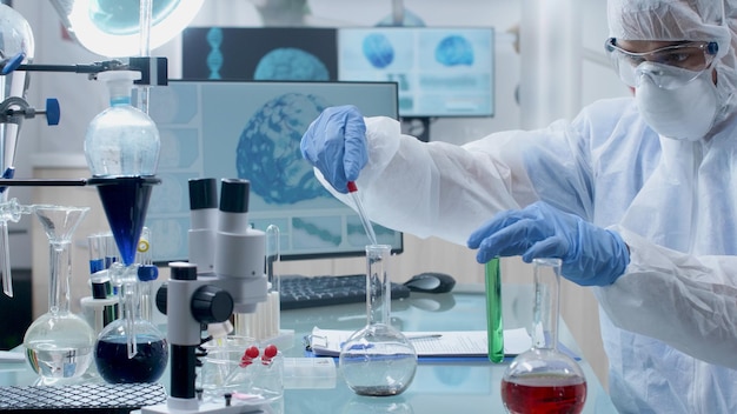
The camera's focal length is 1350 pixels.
Q: I'd like the distance from the camera to the computer monitor at (259, 159). Tell me briefly.
A: Roughly 2.40 m.
Q: Camera-to-pixel (735, 300) range? Answer in a sentence.
A: It's about 1.76 m away.
Q: Quick one: depth of the blue latex glove at (553, 241)? Tell me briefly.
A: Close to 1.65 m.
Q: Guess how far the round bottom flask at (378, 339) is from the lens. Tell me briefly.
A: Maybe 1.63 m.
Q: Under 3 m from the camera, the laboratory glassware at (59, 325)?
A: yes
Q: Estimate depth: pixel (692, 6). Answer in a sentence.
A: It's about 1.95 m away.
Q: The blue latex glove at (553, 241) and the laboratory glassware at (59, 325): distance? Answer in a sentence.
A: It comes to 0.63 m.
Q: Camera-to-pixel (324, 205) range? Tell me briefly.
A: Somewhere near 2.45 m.
